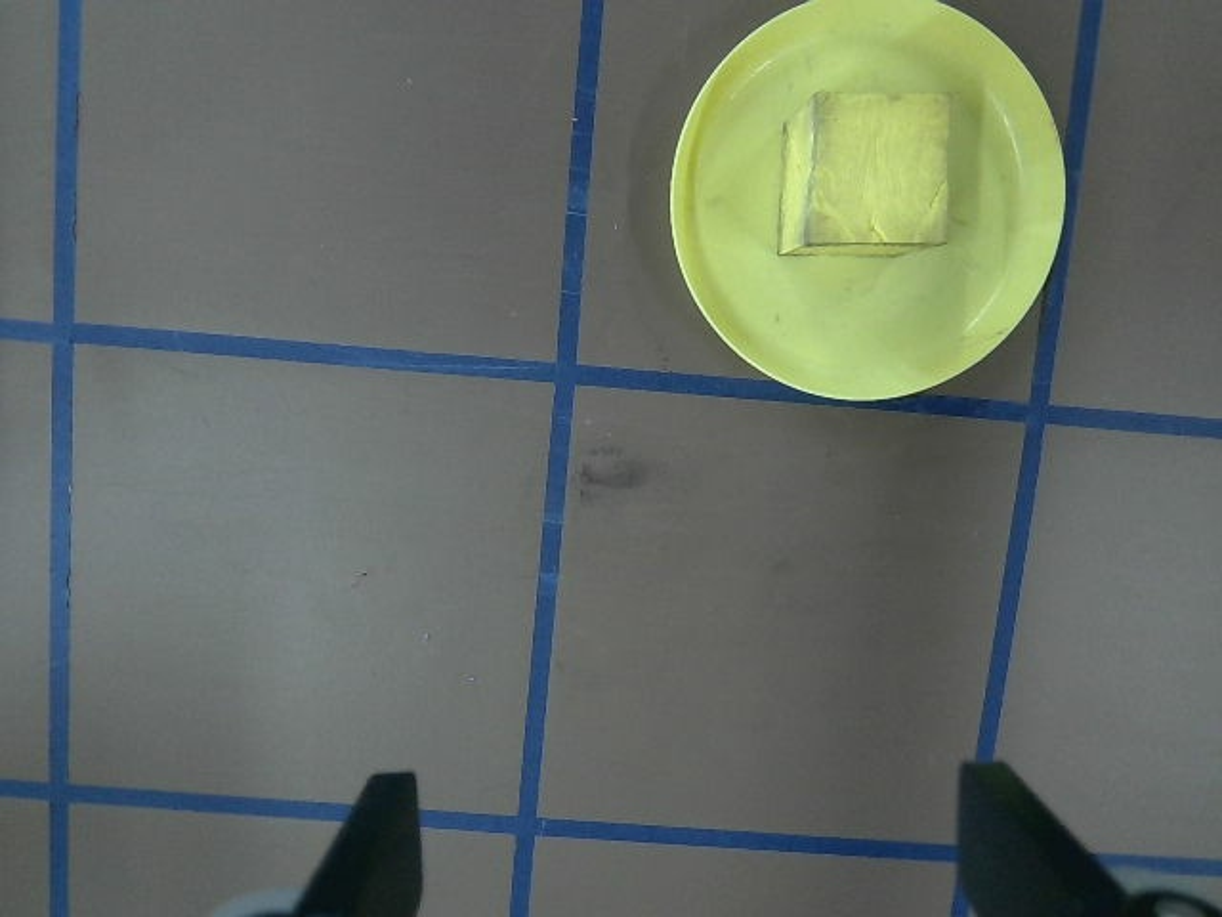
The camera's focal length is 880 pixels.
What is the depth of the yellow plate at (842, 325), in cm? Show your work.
Actual size: about 18.2 cm
Edges: (671, 199), (1062, 199)
Apparent size = 1062 - 671 = 391 px
Distance = focal length * actual size / apparent size = 880 * 18.2 / 391 = 41.0 cm
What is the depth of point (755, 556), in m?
0.447
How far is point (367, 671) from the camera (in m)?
0.450
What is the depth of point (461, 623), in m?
0.448
